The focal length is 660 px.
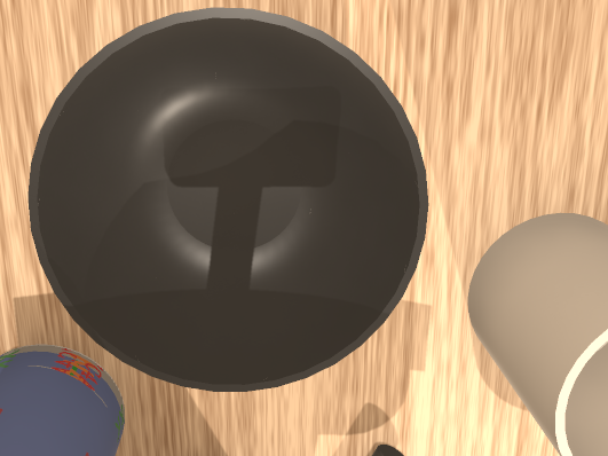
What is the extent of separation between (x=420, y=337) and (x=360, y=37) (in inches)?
5.07

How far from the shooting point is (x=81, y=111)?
214 mm

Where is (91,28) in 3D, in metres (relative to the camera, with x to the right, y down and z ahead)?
(-0.079, -0.074, 0.239)

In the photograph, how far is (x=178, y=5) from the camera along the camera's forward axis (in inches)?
9.41

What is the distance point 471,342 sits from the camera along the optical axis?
0.948ft

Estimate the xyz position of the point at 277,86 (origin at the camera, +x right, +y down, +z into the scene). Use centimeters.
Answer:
(-1.0, -5.2, 23.9)

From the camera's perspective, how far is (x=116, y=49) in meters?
0.198

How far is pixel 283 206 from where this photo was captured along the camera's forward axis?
0.261m

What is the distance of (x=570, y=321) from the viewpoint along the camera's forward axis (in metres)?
0.207

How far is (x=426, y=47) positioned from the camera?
0.250m

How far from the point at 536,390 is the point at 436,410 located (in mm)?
91

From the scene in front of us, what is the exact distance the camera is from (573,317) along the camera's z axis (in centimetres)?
20.7
